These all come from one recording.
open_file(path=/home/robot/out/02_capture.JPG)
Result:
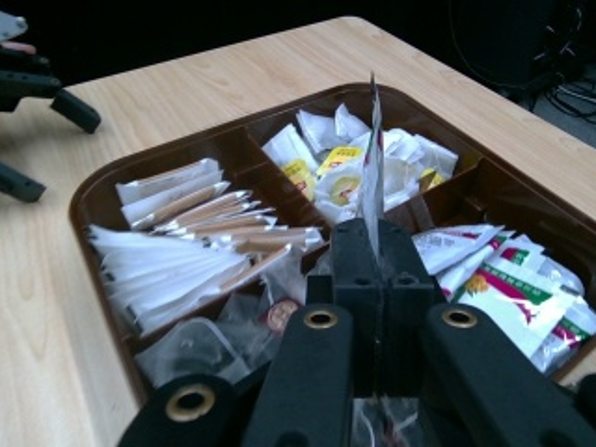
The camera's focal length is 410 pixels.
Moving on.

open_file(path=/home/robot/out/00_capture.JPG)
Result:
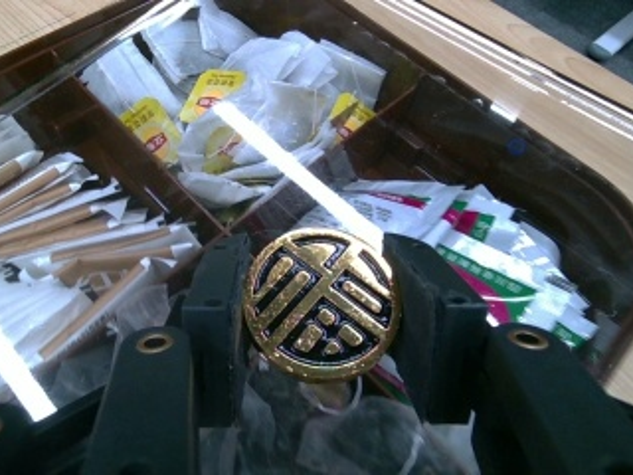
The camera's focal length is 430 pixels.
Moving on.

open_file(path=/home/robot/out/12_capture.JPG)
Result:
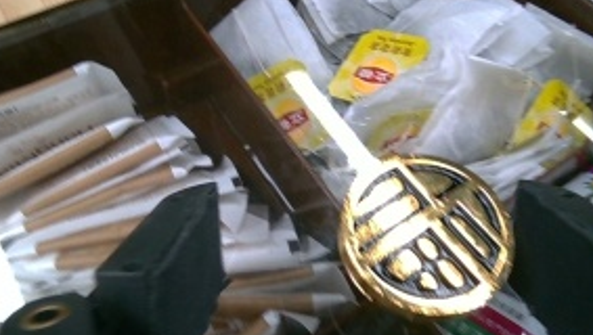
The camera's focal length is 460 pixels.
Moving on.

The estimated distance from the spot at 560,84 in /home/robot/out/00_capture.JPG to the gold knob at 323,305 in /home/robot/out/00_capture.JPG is 30.0 cm.
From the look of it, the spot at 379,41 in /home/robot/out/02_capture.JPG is 52.9 cm from the camera.
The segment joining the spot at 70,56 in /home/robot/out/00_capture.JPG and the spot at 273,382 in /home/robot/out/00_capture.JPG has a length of 17.7 cm.
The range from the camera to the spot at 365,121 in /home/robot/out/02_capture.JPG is 34.9 cm.
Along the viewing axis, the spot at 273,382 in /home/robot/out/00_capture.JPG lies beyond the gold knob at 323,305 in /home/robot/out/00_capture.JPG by 4.7 cm.
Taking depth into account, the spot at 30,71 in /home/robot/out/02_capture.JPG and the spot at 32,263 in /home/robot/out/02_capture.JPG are 17.7 cm apart.
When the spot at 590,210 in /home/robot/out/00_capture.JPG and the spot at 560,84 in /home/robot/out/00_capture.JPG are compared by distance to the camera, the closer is the spot at 590,210 in /home/robot/out/00_capture.JPG.
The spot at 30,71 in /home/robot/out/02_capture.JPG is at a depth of 36.6 cm.
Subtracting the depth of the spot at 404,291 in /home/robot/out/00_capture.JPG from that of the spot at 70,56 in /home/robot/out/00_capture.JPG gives 10.5 cm.
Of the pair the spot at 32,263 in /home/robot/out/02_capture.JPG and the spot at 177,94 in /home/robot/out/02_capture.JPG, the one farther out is the spot at 177,94 in /home/robot/out/02_capture.JPG.
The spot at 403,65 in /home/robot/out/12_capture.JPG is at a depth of 15.2 cm.
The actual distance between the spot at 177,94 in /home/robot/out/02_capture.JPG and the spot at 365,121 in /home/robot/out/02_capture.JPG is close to 21.9 cm.
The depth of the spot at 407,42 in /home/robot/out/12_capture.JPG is 15.7 cm.
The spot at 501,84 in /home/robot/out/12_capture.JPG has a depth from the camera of 14.3 cm.
